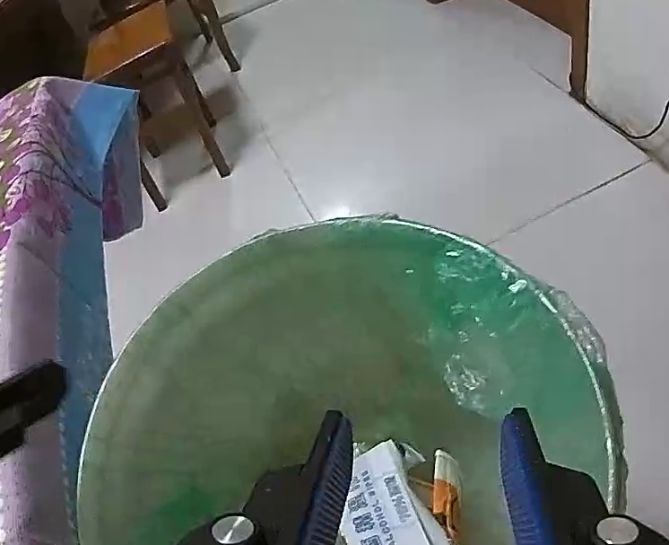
The vector from the flower-pattern tablecloth table seen at <6, 248> to point <361, 208> has a length of 1.090 metres.
From the viewpoint of this photo, the flower-pattern tablecloth table seen at <6, 248> is 0.368 metres away.
From where the picture was taken, point <169, 511> is about 0.282 metres away.
